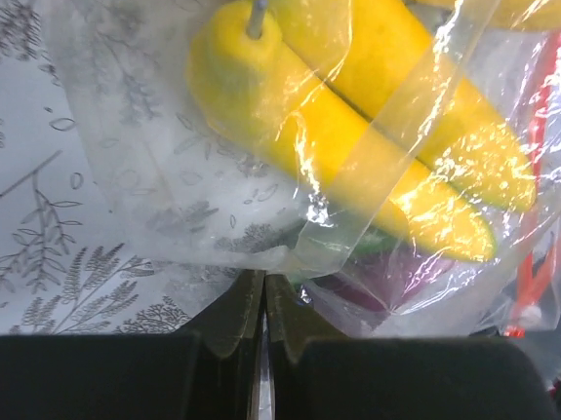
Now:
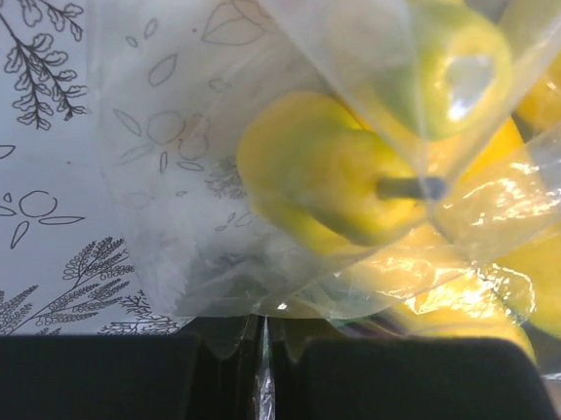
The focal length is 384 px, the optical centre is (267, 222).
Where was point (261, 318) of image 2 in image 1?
on the gripper
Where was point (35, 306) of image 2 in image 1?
[121, 260]
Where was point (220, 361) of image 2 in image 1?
on the gripper
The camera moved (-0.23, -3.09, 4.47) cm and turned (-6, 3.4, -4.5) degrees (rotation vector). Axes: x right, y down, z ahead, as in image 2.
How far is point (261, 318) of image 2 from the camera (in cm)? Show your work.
Match in image 1: it moves with the camera, so can't triangulate
Depth by eye ≈ 9.2 cm
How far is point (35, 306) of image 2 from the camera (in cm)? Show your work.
Match in image 1: (121, 260)
Lens distortion: small
With the camera's turn undone = (121, 260) rotated by (6, -3.4, 4.5) degrees = (94, 207)
Parallax in y = 207 − 306 = -99 px
Pixels from centre = 207 − 222 = -15 px
Depth = (focal length × move down − pixels from centre × move ahead) / parallax = (384 × (-3.09) − (-15) × 4.47) / (-99) = (-1186.56 − (-67.05)) / (-99) = -1119.51 / (-99) = 11.3 cm
